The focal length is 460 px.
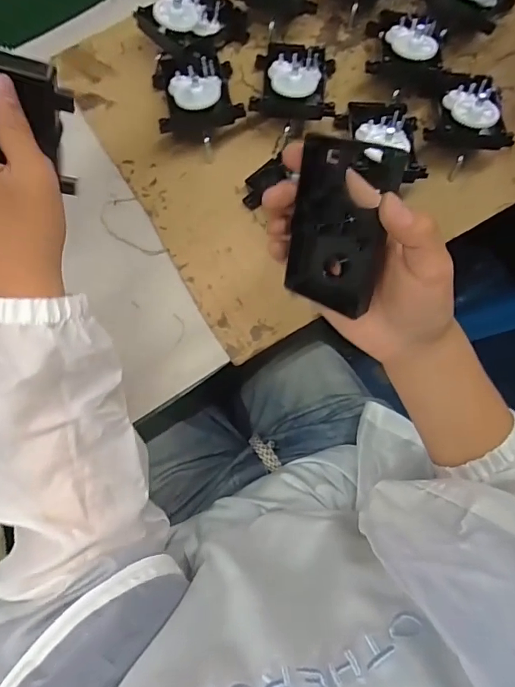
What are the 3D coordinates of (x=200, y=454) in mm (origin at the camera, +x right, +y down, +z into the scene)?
(-69, 134, 548)

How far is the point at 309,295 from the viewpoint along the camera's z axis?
1.028 feet

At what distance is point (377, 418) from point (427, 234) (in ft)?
1.000

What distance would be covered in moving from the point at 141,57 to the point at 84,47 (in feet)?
0.198

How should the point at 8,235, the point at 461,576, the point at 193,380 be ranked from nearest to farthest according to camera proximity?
1. the point at 461,576
2. the point at 8,235
3. the point at 193,380

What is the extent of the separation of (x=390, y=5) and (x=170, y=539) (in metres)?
0.623

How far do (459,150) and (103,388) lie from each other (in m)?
0.406

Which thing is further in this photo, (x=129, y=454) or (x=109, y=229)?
(x=109, y=229)

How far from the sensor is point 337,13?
505 millimetres

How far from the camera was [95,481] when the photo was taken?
1.051 feet

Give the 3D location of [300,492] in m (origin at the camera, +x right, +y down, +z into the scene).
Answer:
(0.044, 0.153, 0.467)

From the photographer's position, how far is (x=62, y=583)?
0.303m

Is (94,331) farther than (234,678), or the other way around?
(94,331)

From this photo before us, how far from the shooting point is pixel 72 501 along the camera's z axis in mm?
311

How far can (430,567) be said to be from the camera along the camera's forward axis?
8.91 inches

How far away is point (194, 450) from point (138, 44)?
46.0 centimetres

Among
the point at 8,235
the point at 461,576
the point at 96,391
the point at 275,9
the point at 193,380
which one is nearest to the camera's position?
the point at 461,576

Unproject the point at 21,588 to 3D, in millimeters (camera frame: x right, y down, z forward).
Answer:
(-158, 164, 306)

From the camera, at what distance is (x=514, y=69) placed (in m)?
0.503

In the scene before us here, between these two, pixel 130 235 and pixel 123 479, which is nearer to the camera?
pixel 123 479

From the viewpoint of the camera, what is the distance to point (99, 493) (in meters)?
0.322

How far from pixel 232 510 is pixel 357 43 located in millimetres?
527

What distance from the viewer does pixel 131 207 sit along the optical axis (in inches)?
18.22
